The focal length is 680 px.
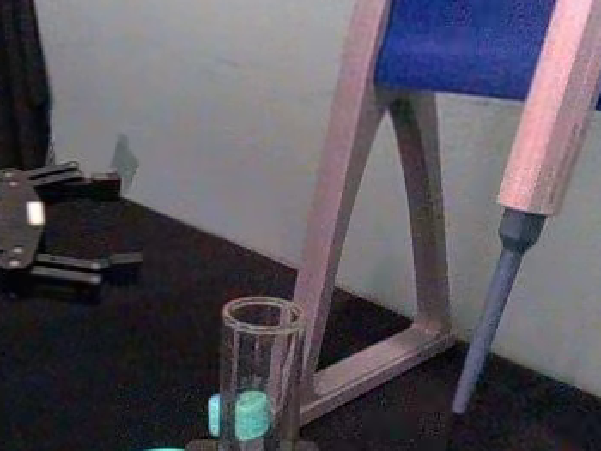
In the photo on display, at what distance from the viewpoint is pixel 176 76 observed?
729mm

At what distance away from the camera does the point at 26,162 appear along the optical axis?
3.165ft

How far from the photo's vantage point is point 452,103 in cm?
49.7

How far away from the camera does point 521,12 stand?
1.066ft

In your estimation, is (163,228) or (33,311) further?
(163,228)

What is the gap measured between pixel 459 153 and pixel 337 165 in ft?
0.478

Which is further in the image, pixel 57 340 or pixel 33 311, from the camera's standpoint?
pixel 33 311

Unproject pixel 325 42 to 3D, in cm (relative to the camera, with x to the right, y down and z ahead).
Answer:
(1.9, -15.2, 57.0)

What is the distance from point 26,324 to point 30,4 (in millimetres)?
574

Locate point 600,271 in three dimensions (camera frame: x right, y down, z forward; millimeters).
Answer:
(188, 30, 449)

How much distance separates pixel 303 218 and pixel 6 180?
30.8 centimetres

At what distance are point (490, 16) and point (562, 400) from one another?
0.839ft

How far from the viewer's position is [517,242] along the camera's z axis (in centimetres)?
29.9

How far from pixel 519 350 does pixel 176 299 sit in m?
0.276

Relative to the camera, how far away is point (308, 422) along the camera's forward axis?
41.9cm

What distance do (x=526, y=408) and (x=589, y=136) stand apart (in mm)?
174

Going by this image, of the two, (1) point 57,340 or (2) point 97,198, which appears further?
(1) point 57,340

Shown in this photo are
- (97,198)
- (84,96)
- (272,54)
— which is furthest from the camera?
(84,96)

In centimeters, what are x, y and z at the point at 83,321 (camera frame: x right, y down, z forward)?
(-17.7, 7.8, 53.3)

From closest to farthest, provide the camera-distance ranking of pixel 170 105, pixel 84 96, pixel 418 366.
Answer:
pixel 418 366, pixel 170 105, pixel 84 96

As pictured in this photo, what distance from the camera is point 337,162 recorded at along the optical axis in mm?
390

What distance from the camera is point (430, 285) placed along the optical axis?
0.493 metres

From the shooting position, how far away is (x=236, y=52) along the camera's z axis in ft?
2.137
